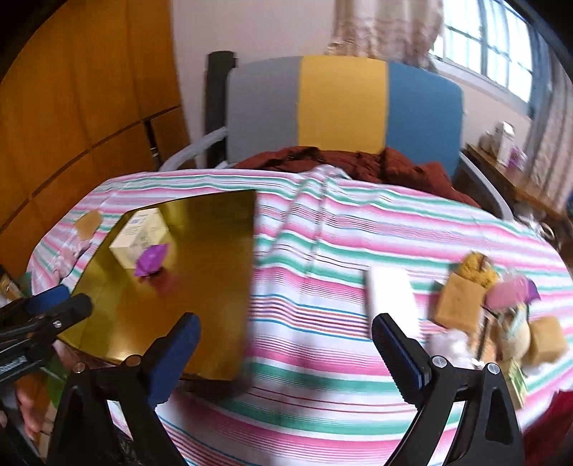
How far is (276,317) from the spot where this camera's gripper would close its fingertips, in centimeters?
10.4

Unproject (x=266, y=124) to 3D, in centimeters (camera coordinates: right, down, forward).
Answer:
(-9.1, -59.4, 91.0)

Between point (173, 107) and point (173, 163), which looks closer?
point (173, 163)

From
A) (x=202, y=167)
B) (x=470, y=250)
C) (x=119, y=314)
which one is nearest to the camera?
(x=119, y=314)

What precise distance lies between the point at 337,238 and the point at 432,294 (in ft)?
0.538

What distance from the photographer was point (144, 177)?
600mm

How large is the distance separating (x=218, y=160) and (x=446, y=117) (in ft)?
3.969

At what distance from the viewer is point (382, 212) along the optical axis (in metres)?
0.374

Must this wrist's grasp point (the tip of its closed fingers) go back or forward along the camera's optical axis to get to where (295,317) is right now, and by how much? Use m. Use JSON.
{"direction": "forward", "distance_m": 0.105}

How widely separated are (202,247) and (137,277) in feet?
0.399

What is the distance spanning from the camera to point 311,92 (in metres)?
0.770

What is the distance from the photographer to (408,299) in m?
0.227

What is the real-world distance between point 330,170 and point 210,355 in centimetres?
44.7

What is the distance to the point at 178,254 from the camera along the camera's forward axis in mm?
321

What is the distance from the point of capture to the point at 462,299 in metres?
0.203

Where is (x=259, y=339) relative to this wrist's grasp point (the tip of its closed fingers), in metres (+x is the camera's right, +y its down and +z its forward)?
(-0.028, 0.054, 0.086)

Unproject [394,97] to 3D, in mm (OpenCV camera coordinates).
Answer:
(456, -644, 674)

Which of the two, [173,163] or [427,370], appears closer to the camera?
[427,370]

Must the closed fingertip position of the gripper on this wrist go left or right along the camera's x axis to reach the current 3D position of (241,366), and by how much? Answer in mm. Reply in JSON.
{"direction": "left", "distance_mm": 35}

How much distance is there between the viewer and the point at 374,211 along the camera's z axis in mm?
373

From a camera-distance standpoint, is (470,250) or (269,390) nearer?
(269,390)

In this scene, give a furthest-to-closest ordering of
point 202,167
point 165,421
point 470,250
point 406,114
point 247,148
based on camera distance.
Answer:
point 202,167 > point 247,148 > point 406,114 > point 470,250 > point 165,421

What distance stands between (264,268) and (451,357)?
24.9 cm

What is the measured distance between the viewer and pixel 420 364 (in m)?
0.065

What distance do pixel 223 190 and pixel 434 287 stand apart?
0.435m

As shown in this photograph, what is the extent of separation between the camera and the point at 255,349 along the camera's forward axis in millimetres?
208

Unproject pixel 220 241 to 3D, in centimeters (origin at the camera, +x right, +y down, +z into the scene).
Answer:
(-10.2, -1.6, 33.6)
